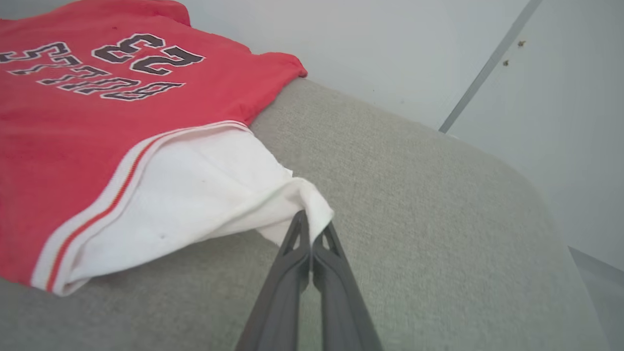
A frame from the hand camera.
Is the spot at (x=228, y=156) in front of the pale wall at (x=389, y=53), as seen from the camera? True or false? True
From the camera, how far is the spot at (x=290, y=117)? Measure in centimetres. 27.1 cm
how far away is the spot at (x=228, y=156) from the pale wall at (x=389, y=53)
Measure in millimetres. 427 mm
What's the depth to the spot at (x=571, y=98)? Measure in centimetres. 47.3 cm
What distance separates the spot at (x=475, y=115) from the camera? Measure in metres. 0.539 m
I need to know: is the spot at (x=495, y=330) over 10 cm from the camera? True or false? True
